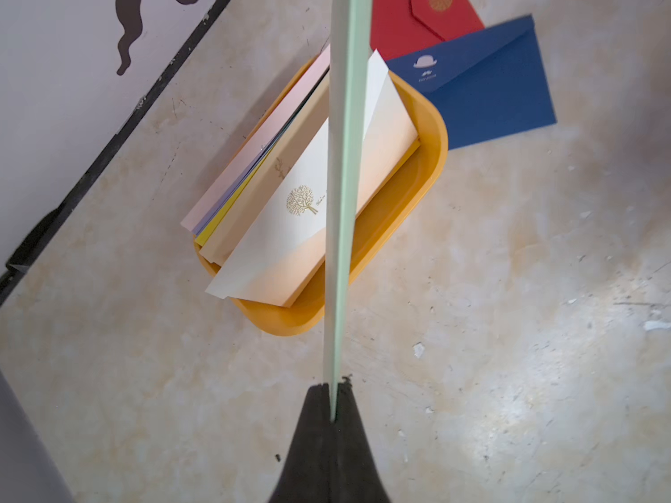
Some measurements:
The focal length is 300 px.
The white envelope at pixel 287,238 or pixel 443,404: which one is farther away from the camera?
pixel 443,404

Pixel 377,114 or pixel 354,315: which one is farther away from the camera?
pixel 354,315

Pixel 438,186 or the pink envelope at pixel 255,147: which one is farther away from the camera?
pixel 438,186

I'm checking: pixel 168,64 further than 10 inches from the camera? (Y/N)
Y

